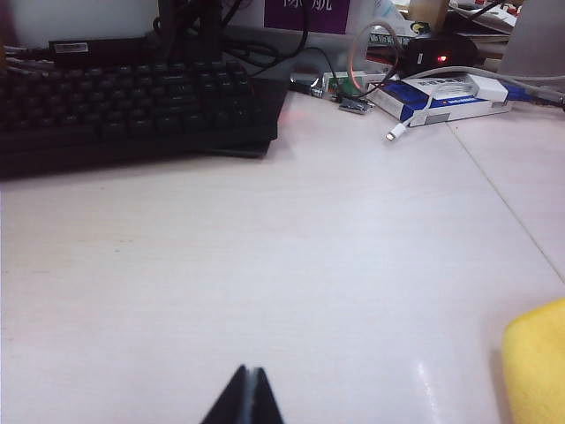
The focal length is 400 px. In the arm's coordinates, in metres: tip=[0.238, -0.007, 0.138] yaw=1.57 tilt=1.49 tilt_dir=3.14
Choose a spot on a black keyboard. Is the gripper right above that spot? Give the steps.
Black keyboard: pixel (65, 118)
Going straight down, the gripper lands: below the image
Gap right in the image: about -0.193 m
Gap up in the image: about 0.287 m
Image right, in the arm's axes = (cos(yaw), sin(yaw)) = (cos(1.57), sin(1.57)) = (0.001, 1.000)
Image up, in the arm's axes = (-sin(yaw), cos(yaw)) = (-1.000, 0.001)
Move = gap right * image right + gap up * image up = -0.193 * (0.001, 1.000) + 0.287 * (-1.000, 0.001) = (-0.287, -0.193) m
New position = tip + move = (0.238, -0.007) + (-0.287, -0.193) = (-0.049, -0.200) m
Length of the move = sqrt((-0.287)^2 + (-0.193)^2) = 0.346 m
Lined up (within 0.02 m)? 0.346 >= 0.02, so no
